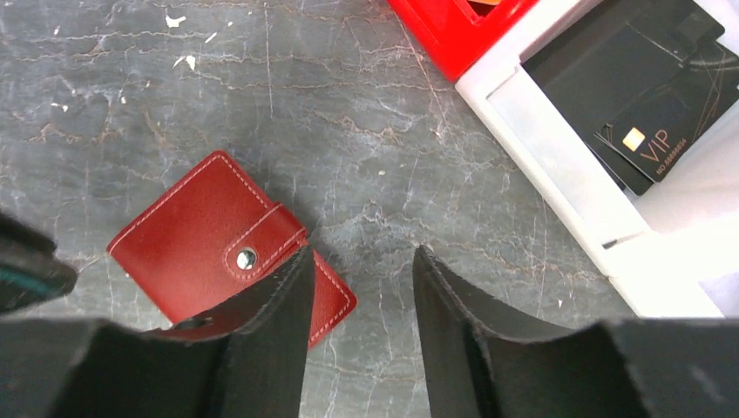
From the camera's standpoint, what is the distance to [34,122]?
20.2 centimetres

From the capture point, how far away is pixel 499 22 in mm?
159

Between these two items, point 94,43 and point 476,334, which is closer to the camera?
point 476,334

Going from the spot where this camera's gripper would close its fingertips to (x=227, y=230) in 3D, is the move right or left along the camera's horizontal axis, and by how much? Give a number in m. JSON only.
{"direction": "left", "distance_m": 0.066}

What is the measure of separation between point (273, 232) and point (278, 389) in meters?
0.10

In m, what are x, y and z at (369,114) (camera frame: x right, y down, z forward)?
(0.001, -0.053, 0.208)

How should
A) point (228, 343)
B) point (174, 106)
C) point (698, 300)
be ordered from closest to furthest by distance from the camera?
point (228, 343), point (698, 300), point (174, 106)

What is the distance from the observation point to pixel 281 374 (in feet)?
0.30

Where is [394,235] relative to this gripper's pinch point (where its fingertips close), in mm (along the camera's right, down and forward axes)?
(16, -3, 55)

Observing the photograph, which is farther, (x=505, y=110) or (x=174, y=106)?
(x=174, y=106)

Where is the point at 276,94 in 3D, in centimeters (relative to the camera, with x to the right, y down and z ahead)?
(-5.0, -6.4, 20.7)

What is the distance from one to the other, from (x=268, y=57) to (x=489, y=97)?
0.12 meters

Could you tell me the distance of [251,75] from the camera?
0.21m

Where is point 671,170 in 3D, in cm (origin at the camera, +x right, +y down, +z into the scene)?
(16.5, -2.2, 20.2)

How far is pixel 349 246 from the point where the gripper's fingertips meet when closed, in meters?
0.06

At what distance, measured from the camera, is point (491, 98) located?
17.5 centimetres

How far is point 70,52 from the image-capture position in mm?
205

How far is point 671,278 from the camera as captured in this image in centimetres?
16.1

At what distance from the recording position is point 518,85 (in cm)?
16.7

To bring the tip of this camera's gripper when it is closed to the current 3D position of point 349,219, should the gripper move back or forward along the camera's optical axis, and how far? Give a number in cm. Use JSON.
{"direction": "forward", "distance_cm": 5.5}

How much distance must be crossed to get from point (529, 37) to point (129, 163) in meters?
0.21

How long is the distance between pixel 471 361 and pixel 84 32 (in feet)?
0.84

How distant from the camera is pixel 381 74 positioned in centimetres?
21.0

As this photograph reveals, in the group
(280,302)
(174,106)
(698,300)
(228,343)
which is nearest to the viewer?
(228,343)

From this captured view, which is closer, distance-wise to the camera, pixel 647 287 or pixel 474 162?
pixel 647 287

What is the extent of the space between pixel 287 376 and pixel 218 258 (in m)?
0.10

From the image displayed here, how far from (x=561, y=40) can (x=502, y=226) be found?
4.25 inches
